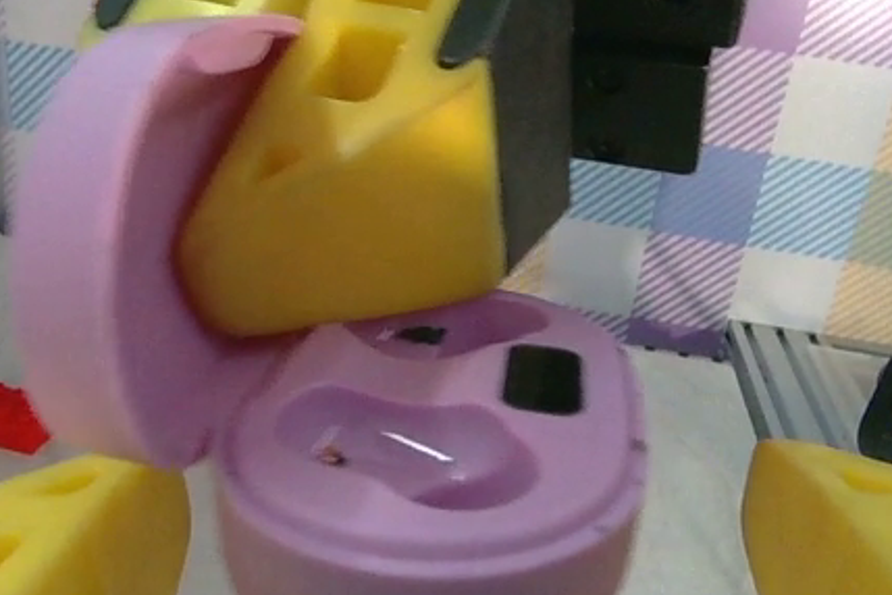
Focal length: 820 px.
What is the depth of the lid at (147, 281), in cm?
6.9
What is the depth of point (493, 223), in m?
0.094
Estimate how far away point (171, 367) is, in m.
0.071
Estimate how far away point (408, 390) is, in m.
0.080
